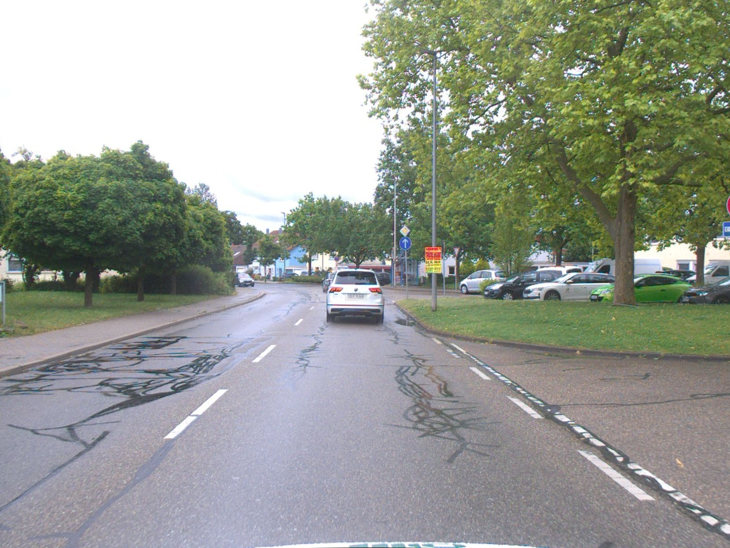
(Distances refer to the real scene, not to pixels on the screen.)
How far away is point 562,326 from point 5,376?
12.0 meters

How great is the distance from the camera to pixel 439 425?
7.77 metres

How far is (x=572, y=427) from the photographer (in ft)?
25.2

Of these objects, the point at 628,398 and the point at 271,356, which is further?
the point at 271,356

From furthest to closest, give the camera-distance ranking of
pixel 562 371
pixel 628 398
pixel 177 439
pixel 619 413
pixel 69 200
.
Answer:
pixel 69 200
pixel 562 371
pixel 628 398
pixel 619 413
pixel 177 439

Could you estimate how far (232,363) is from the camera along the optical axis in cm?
1290

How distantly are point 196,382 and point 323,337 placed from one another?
7.23 m

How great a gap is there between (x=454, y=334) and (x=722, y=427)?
10.7 m

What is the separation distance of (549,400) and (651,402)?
1.29 meters

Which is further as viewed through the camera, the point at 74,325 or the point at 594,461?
the point at 74,325

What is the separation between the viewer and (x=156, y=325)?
21.8 m

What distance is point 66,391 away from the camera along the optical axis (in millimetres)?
10160

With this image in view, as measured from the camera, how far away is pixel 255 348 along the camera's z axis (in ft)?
50.1

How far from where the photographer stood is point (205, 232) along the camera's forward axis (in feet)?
131

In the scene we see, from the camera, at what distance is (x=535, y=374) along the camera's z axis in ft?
39.3

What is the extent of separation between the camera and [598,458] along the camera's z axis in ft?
21.3

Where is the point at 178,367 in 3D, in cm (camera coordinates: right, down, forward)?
(-316, 151, 1249)

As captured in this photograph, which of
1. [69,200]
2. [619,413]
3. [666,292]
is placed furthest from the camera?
[666,292]

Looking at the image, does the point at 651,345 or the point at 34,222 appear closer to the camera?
the point at 651,345

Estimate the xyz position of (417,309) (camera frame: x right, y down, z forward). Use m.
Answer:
(1.96, 1.25, 27.26)

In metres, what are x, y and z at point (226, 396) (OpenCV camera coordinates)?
(-1.77, 1.49, 9.44)

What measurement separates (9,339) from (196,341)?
160 inches

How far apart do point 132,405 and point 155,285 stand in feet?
114
